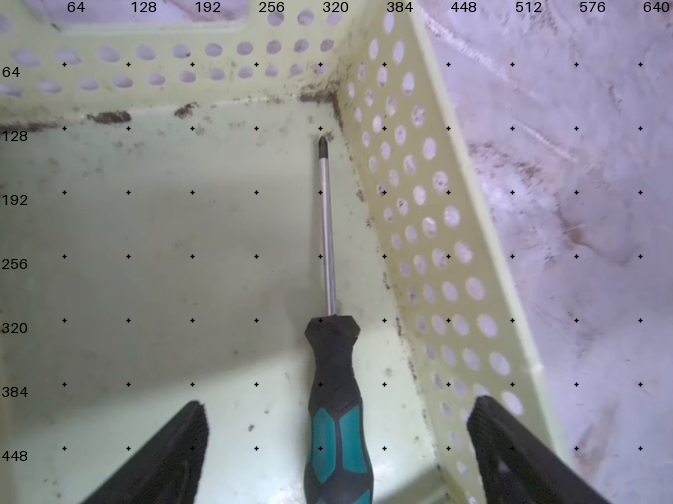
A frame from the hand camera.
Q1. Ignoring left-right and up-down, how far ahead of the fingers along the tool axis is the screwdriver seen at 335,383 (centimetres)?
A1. Roughly 4.3 centimetres.

